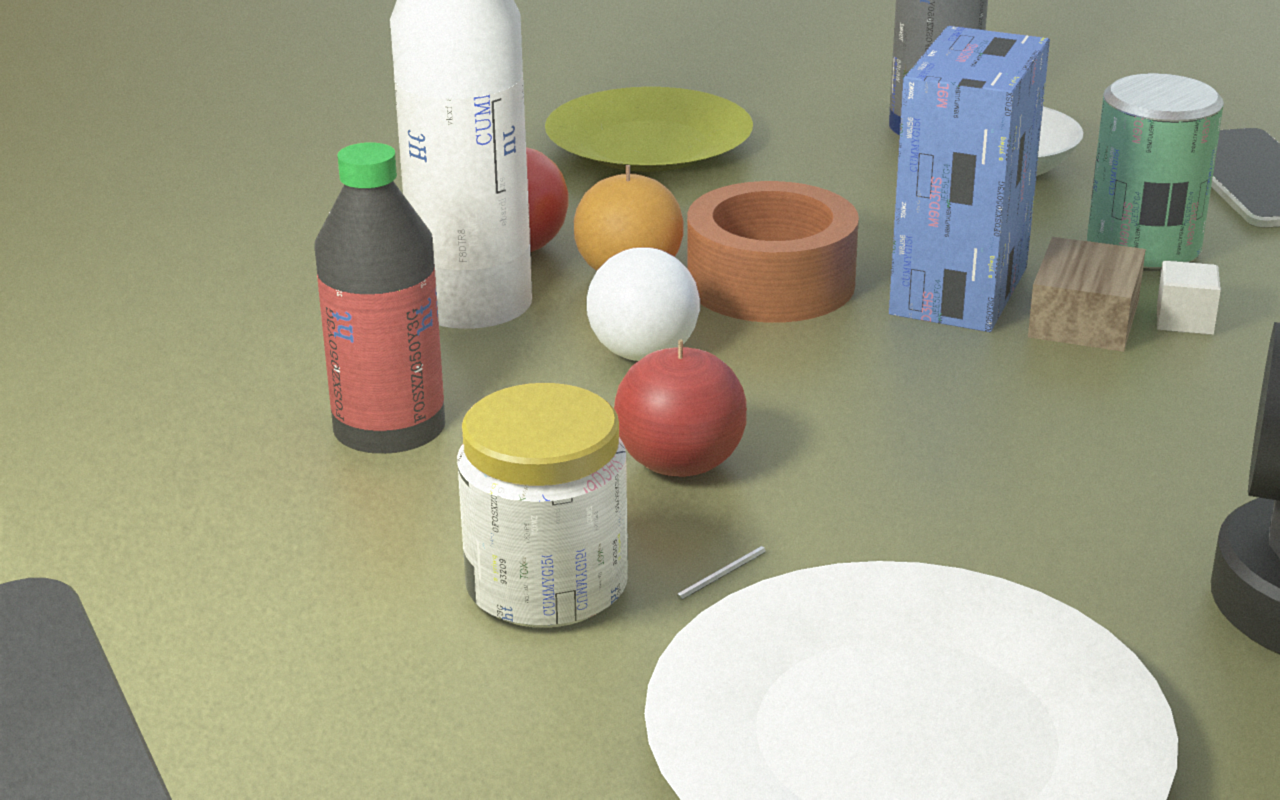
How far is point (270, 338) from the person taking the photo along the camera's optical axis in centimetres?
118.9

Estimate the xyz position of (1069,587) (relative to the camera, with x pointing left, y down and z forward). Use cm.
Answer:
(-21.1, 9.2, 95.6)

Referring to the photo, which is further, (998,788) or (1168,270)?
(1168,270)

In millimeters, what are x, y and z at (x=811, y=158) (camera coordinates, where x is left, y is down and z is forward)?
(-126, -177, 1425)

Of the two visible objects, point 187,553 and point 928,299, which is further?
point 928,299

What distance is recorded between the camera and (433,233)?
3.840ft

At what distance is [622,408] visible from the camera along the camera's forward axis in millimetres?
1026

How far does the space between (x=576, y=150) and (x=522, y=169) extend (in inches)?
9.11

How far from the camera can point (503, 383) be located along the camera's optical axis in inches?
44.80

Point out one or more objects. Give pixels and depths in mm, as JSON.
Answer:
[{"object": "phone", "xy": [1249, 175], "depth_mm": 1371}, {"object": "plate", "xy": [649, 127], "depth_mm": 1469}]

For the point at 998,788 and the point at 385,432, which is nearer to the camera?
the point at 998,788

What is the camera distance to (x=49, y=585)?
94.8 centimetres

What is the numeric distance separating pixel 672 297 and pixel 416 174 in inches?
6.81

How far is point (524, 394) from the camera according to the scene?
0.93 m

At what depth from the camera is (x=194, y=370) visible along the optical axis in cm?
115.5

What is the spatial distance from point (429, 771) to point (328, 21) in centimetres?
100.3

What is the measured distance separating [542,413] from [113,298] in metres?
0.44

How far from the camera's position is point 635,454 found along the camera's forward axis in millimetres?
1030
